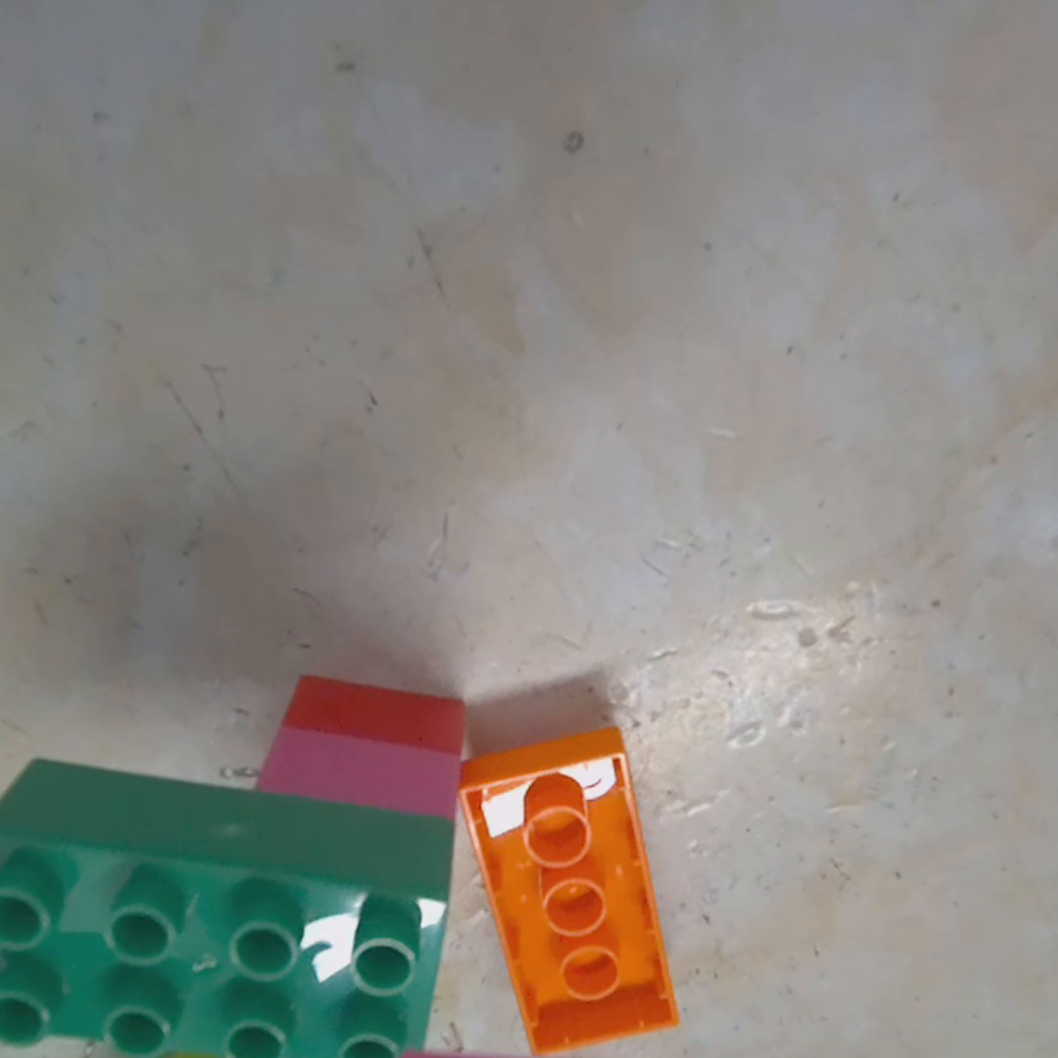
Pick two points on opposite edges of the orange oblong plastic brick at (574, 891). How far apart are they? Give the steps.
True span ≈ 3.2 cm
Edges: (492, 909), (649, 875)
Span in pixels = sqrt((649 - 492)^2 + (909 - 875)^2) = 161 px
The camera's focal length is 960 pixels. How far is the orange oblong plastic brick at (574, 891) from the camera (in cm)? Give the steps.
Depth = focal length * true span / span in pixels = 960 * 3.2 / 161 = 19.1 cm
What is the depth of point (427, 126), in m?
0.149
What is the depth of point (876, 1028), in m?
0.224
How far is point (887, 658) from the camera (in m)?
0.188
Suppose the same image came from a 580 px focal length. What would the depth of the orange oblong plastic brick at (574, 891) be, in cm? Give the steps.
Depth = focal length * true span / span in pixels = 580 * 3.2 / 161 = 11.5 cm
